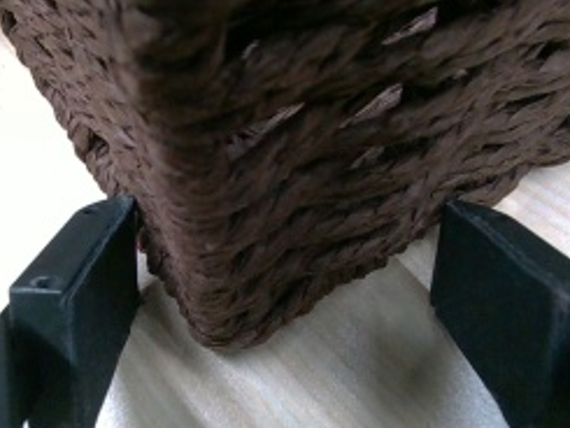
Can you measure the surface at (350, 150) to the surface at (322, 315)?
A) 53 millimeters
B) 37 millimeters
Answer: A) 53 millimeters
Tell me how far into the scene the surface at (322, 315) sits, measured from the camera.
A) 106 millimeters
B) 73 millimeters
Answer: A) 106 millimeters
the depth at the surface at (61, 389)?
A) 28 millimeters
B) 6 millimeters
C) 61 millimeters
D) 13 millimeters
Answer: C) 61 millimeters
